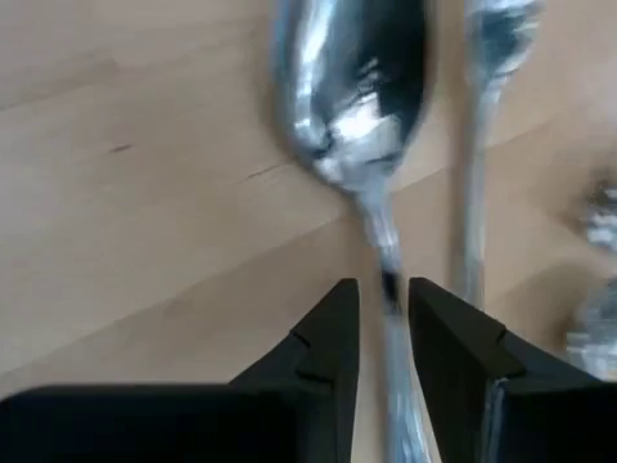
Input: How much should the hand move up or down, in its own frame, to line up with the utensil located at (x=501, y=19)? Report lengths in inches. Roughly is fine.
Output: Up by 3 inches.
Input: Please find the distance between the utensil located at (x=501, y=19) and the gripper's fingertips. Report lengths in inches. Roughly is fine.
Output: Approximately 3 inches.
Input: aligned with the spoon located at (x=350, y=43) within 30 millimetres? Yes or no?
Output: No.
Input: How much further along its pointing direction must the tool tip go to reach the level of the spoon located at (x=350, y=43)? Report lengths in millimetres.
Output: Approximately 7 millimetres.
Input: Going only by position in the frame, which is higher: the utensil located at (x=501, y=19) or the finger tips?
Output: The utensil located at (x=501, y=19).
